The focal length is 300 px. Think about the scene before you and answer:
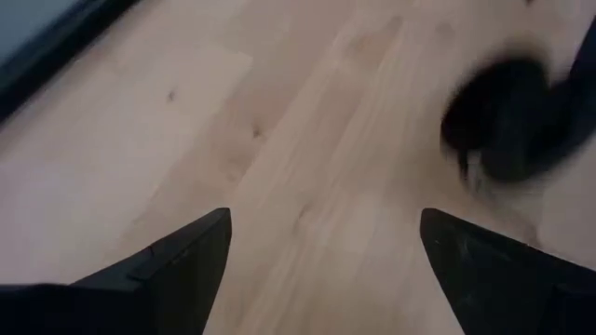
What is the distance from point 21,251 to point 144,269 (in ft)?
0.58

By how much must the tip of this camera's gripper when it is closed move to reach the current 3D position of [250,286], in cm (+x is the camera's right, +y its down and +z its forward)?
(-3.8, 4.6, 5.8)

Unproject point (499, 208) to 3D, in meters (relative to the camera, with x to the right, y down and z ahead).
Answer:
(0.123, 0.024, 0.185)

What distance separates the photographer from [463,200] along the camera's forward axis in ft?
0.61

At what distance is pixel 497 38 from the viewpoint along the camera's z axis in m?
0.24

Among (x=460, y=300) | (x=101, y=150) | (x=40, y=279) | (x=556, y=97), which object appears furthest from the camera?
(x=101, y=150)

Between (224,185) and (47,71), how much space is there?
170 millimetres

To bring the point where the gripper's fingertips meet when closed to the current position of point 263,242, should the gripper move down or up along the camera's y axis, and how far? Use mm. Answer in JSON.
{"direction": "down", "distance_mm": 23}

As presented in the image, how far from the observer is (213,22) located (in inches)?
9.99

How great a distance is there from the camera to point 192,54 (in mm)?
239

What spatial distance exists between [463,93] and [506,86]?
0.02 metres

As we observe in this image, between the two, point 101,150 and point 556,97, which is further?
point 101,150

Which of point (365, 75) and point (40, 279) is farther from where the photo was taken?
point (365, 75)

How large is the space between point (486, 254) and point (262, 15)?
251 millimetres

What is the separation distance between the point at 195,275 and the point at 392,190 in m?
0.14

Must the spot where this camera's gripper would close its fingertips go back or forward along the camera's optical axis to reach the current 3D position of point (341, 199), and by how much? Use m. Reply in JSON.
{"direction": "forward", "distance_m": 0.078}

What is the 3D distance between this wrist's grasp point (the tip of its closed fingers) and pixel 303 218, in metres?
0.07

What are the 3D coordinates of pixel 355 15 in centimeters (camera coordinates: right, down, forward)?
(4.7, -13.3, 25.7)

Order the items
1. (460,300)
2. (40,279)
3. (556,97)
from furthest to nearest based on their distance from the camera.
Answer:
(40,279)
(556,97)
(460,300)

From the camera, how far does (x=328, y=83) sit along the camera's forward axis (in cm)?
22.6

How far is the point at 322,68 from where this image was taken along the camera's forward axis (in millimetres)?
232

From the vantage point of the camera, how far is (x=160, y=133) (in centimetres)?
20.9

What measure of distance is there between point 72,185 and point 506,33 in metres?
0.35

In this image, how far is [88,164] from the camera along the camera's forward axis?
0.20m

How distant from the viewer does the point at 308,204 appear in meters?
0.19

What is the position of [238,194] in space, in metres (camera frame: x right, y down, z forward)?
(-0.038, 0.015, 0.190)

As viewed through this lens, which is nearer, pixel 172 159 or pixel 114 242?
pixel 114 242
